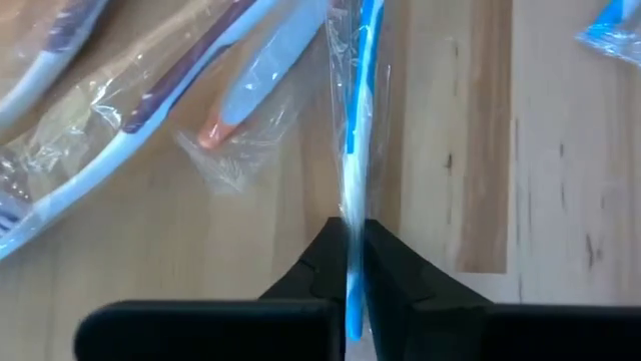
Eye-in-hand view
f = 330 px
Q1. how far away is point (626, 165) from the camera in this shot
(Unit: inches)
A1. approximately 5.2 inches

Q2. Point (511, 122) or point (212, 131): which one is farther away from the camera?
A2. point (511, 122)

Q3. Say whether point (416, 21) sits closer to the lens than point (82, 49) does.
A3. nope

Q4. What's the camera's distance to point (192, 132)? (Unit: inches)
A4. approximately 4.1 inches

